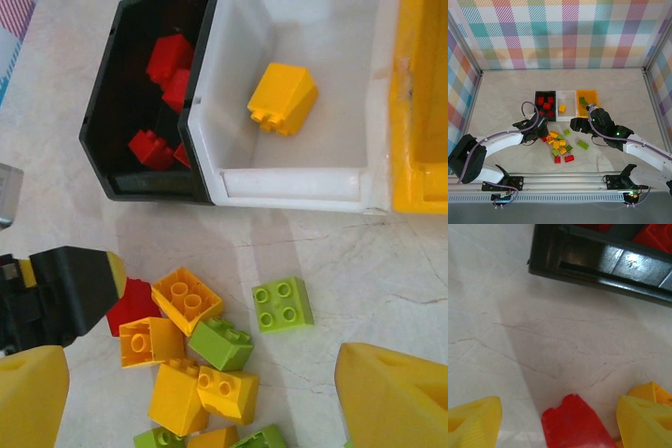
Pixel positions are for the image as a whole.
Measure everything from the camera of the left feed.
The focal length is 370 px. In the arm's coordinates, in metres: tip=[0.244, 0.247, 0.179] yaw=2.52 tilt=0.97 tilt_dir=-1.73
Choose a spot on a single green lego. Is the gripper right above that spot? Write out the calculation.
Single green lego: pixel (283, 303)
Going straight down, the gripper lands at: (351, 365)
Gap right in the picture ≈ -0.031 m
Gap up in the picture ≈ 0.038 m
Picture right, in the arm's axes = (cos(yaw), sin(yaw)) = (cos(2.52), sin(2.52)) = (-0.813, 0.582)
Picture up, in the arm's axes = (-sin(yaw), cos(yaw)) = (-0.582, -0.813)
Move = gap right * picture right + gap up * picture up = -0.031 * (-0.813, 0.582) + 0.038 * (-0.582, -0.813) = (0.003, -0.049) m
Target = tip + move = (0.244, 0.247) + (0.003, -0.049) = (0.247, 0.198) m
Distance to move = sqrt(0.003^2 + (-0.049)^2) = 0.049 m
Lined up (within 0.02 m)? 0.049 >= 0.02, so no
